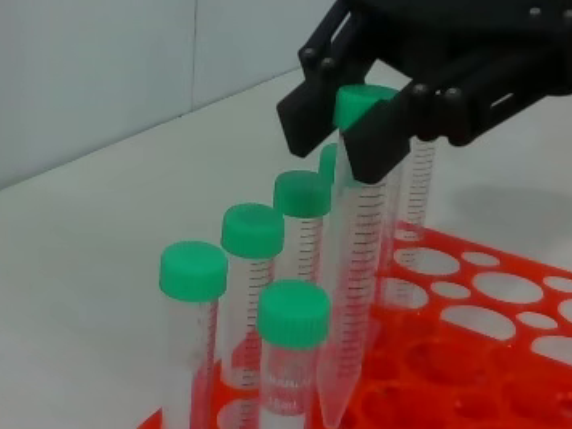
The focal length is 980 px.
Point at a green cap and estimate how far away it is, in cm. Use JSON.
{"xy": [294, 306], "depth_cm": 27.9}
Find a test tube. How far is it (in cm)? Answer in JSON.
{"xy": [193, 267], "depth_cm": 29.6}
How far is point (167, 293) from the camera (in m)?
0.30
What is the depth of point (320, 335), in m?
0.28
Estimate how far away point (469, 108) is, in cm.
31.9
